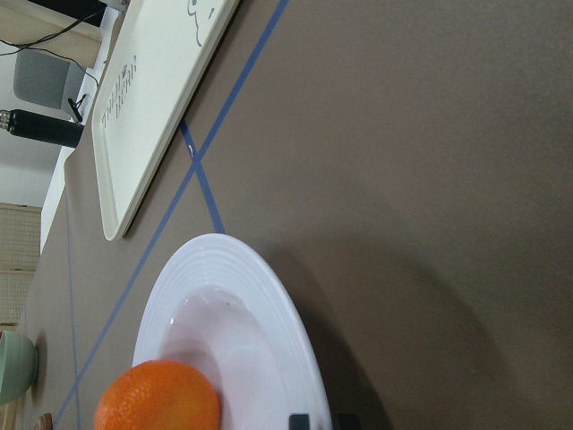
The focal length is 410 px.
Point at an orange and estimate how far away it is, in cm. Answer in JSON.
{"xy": [166, 394], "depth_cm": 20.9}
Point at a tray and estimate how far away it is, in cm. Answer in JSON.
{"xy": [167, 39], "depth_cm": 44.0}
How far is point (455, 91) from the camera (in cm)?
16.9
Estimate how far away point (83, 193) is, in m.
0.659
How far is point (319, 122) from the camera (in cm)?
23.2
